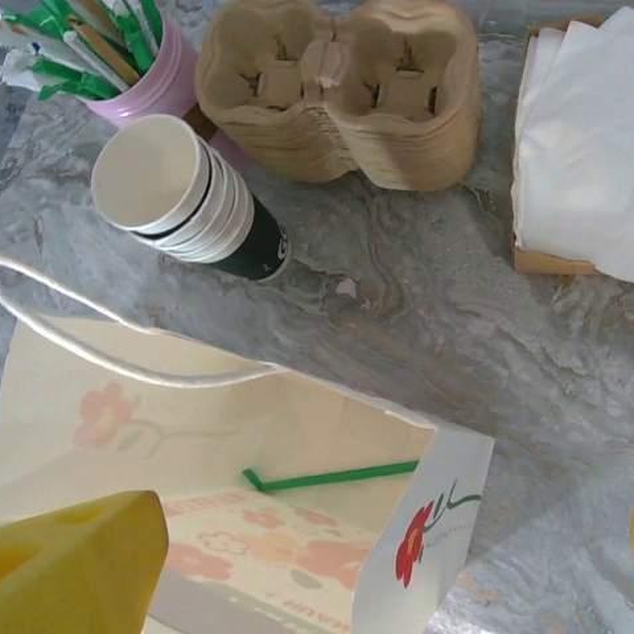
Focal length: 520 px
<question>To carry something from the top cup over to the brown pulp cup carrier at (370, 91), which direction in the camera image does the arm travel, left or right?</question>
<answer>right</answer>
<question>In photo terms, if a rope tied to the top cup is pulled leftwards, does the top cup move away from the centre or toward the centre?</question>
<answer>away from the centre</answer>
